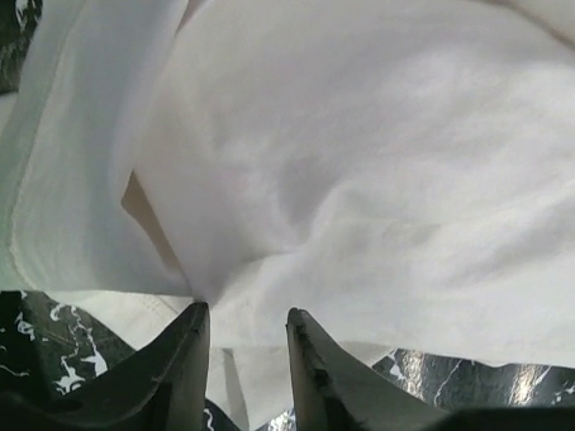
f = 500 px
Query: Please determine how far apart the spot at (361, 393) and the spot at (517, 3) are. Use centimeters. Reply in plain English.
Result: My estimate is 15.9 cm.
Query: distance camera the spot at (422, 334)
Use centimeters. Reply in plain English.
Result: Depth: 20.4 cm.
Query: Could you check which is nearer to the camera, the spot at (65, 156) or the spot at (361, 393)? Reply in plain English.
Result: The spot at (361, 393) is nearer the lens.
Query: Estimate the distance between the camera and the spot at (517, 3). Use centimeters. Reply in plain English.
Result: Roughly 18.2 cm from the viewpoint.
